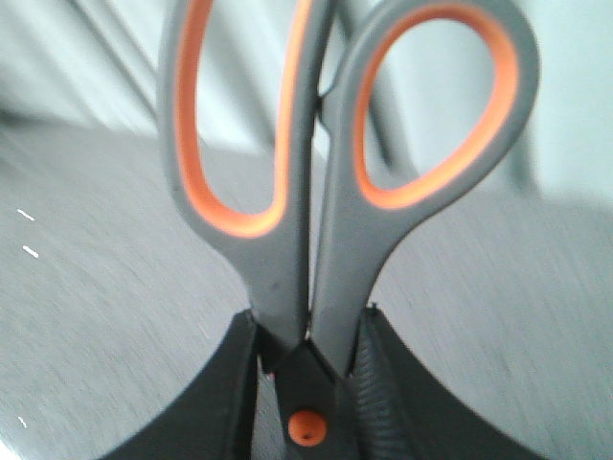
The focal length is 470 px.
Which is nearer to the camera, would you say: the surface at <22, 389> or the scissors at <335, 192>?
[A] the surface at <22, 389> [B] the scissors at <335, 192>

[B]

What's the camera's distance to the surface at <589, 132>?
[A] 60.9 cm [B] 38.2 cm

[B]

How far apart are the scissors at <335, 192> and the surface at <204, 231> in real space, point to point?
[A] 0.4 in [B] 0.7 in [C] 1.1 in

[C]

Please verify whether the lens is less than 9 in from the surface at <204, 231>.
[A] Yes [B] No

[A]

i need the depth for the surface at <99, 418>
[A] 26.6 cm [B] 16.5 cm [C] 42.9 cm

[C]

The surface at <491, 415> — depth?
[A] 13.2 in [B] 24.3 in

[A]

